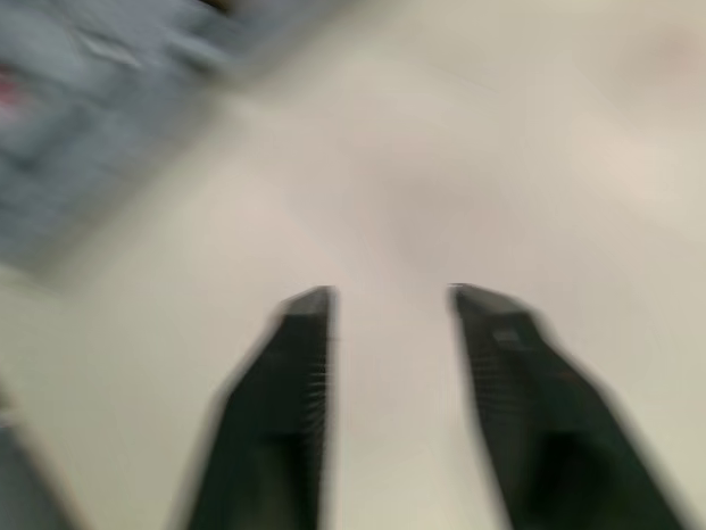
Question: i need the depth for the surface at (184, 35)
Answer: 0.207 meters

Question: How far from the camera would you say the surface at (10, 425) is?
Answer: 0.175 meters

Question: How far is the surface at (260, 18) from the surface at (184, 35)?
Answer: 0.037 meters

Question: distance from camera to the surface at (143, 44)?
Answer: 0.206 meters

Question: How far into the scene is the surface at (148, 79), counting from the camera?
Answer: 0.199 meters

